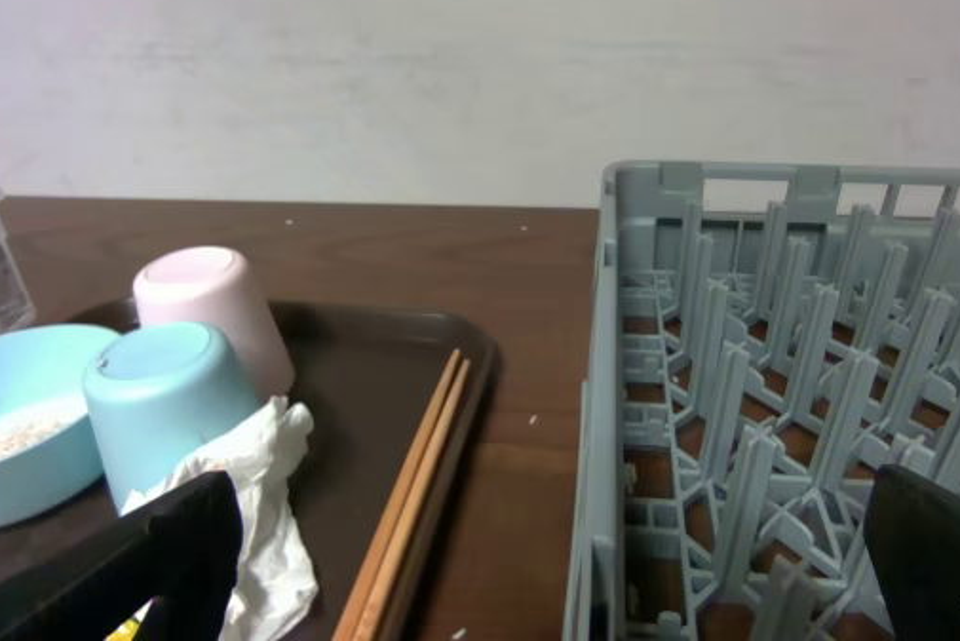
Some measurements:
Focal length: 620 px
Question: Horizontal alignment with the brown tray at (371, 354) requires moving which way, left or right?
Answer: left

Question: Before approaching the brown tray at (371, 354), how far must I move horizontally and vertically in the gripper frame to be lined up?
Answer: 0.120m to the left and 0.130m down

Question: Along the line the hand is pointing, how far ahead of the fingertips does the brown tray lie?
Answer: 0.277m

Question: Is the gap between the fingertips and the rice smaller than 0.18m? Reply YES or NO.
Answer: NO

